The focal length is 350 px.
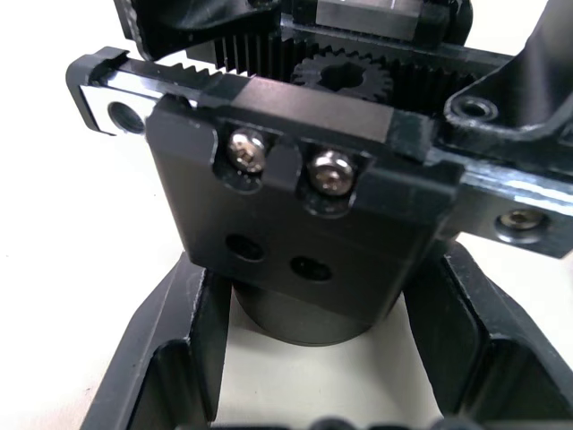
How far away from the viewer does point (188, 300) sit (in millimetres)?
65

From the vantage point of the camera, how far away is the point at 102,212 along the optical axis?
111mm

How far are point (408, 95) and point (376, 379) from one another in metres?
0.065

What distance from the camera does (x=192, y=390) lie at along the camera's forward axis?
0.062m

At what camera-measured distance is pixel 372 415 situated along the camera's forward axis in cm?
8.0

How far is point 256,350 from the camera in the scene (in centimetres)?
8.8

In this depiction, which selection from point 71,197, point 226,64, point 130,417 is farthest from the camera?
point 71,197

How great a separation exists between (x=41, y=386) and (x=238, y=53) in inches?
3.45

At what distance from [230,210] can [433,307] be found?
0.046m

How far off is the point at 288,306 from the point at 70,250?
2.84 inches

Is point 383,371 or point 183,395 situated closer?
point 183,395

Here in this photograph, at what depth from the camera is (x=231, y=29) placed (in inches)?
2.48

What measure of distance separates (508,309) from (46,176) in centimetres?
13.9

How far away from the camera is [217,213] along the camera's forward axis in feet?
0.171

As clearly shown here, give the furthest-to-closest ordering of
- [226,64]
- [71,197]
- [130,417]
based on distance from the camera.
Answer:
[71,197] > [226,64] > [130,417]

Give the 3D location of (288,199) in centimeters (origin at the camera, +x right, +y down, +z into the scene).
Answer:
(0.0, -0.2, 4.8)

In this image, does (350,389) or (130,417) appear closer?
(130,417)

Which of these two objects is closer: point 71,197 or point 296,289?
point 296,289

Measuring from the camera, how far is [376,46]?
6.6 centimetres

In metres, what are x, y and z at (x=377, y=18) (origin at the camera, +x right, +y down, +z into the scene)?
(0.018, -0.038, 0.068)

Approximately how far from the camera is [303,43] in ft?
0.223

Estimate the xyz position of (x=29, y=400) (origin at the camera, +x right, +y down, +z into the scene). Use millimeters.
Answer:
(-59, 43, 79)

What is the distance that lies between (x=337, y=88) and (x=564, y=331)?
0.090 m
